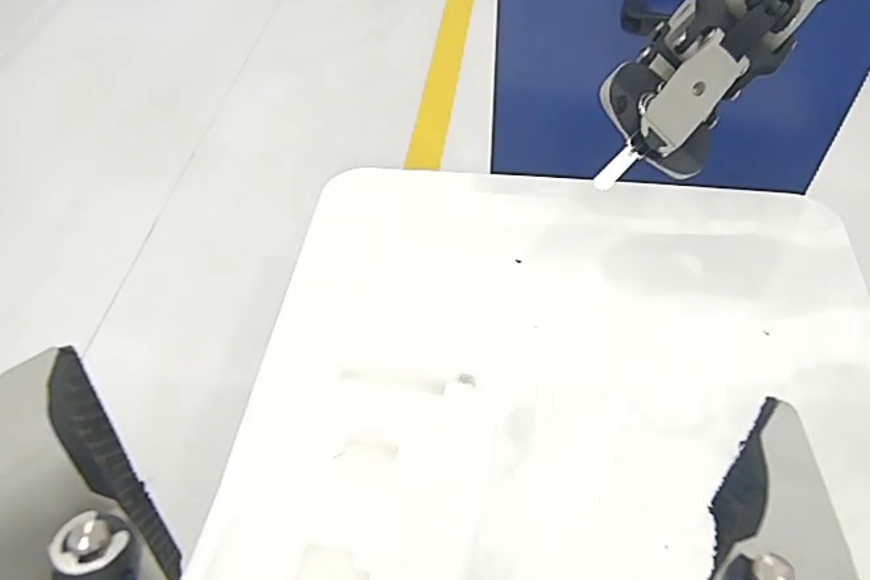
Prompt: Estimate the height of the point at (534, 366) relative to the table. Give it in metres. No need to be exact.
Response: Its height is 0.00 m.

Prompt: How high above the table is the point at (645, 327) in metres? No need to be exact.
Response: It's 0.00 m up.

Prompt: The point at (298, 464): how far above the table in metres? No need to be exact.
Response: Its height is 0.03 m.

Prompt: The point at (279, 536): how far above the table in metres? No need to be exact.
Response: Its height is 0.03 m.

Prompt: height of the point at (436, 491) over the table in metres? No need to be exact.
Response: Its height is 0.03 m.

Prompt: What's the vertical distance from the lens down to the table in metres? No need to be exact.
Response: It's 0.48 m up.

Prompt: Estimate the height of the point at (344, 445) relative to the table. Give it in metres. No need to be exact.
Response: It's 0.03 m up.

